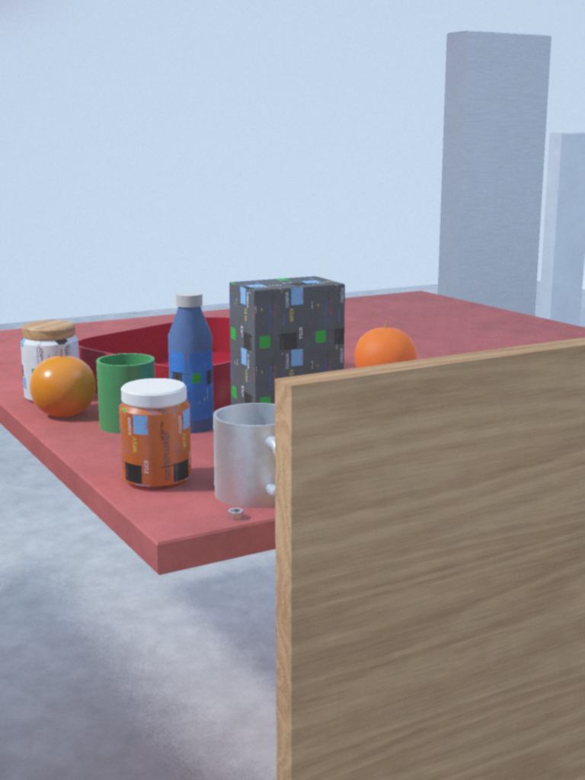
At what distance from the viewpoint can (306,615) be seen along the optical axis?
641mm

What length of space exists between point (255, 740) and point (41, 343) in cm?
87.6

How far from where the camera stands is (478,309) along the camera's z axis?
1.959 metres

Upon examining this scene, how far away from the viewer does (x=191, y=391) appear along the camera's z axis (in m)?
1.153

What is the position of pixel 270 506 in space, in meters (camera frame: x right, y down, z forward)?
(-0.020, 0.107, 0.940)

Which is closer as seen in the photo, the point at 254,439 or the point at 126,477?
the point at 254,439

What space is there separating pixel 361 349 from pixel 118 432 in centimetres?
36.2

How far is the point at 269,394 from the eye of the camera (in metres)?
1.073

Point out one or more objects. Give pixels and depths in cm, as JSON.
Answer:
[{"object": "jar", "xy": [155, 433], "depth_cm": 96.4}, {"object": "nut", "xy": [235, 513], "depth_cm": 90.7}]

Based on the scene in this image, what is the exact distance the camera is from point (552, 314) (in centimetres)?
280.2

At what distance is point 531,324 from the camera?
181.4 centimetres

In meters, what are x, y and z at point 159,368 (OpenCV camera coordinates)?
(-0.162, -0.026, 1.249)

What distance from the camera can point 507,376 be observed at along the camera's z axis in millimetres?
682

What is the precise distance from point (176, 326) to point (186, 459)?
209 millimetres

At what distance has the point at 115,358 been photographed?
1202 mm

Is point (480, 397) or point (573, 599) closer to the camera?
point (480, 397)

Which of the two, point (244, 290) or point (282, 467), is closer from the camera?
point (282, 467)

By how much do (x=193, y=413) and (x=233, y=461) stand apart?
0.783 ft
